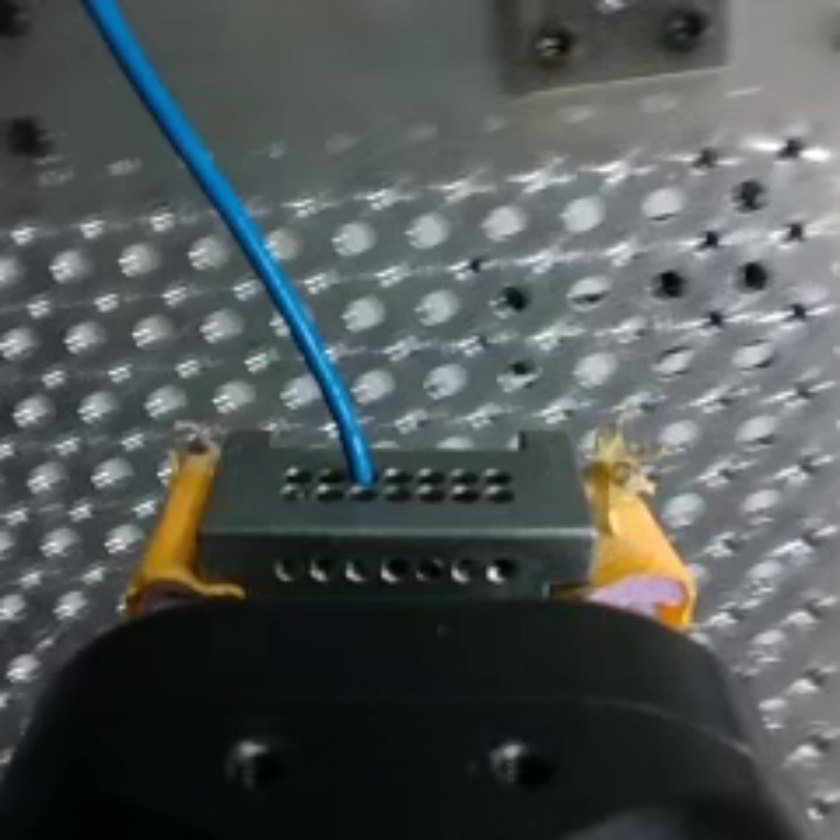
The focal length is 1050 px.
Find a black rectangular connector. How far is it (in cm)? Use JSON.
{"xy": [470, 526], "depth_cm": 11.1}
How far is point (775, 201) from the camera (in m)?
0.279
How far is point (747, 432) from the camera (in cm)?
29.6
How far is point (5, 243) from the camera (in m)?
0.296
